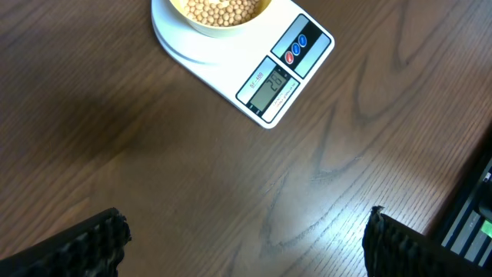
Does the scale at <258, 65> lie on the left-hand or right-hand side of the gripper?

Relative to the gripper, the scale at <258, 65> is on the right.

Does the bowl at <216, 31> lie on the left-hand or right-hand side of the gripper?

Relative to the gripper, the bowl at <216, 31> is on the left.

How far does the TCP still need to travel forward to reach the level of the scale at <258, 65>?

Along the tool axis, the scale at <258, 65> sits beyond the tool tip by 24.6 cm.

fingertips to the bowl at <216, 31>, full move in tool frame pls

The hand-frame displacement from the fingertips to the bowl at <216, 31> is 3.3 cm to the left, 5.8 cm up and 21.1 cm forward.

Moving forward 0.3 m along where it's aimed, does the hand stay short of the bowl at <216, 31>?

no

